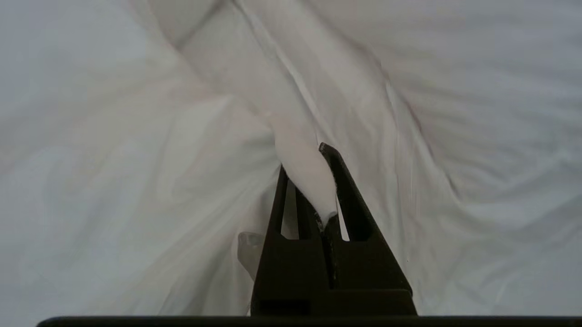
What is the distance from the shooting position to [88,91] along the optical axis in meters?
0.210
